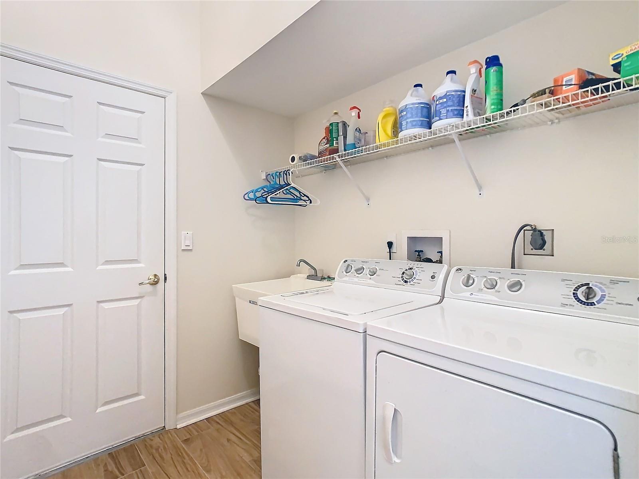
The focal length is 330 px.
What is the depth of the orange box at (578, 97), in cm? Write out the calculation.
Edge pixels: (554, 77), (604, 77)
True span ≈ 16.0 cm
Span in pixels = 604 − 554 = 50 px
Depth = focal length × true span / span in pixels = 330 × 16.0 / 50 = 105.6 cm
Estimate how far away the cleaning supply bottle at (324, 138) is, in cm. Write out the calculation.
Edge pixels: (325, 125), (323, 157)
True span ≈ 18.8 cm
Span in pixels = √((325 − 323)² + (157 − 125)²) = 32 px
Depth = focal length × true span / span in pixels = 330 × 18.8 / 32 = 193.9 cm
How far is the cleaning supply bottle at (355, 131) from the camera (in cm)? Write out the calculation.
Edge pixels: (355, 105), (352, 150)
True span ≈ 24.4 cm
Span in pixels = √((355 − 352)² + (150 − 105)²) = 45 px
Depth = focal length × true span / span in pixels = 330 × 24.4 / 45 = 178.9 cm
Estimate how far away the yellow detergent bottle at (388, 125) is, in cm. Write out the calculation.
Edge pixels: (387, 101), (387, 141)
True span ≈ 19.9 cm
Span in pixels = 141 − 101 = 40 px
Depth = focal length × true span / span in pixels = 330 × 19.9 / 40 = 164.2 cm
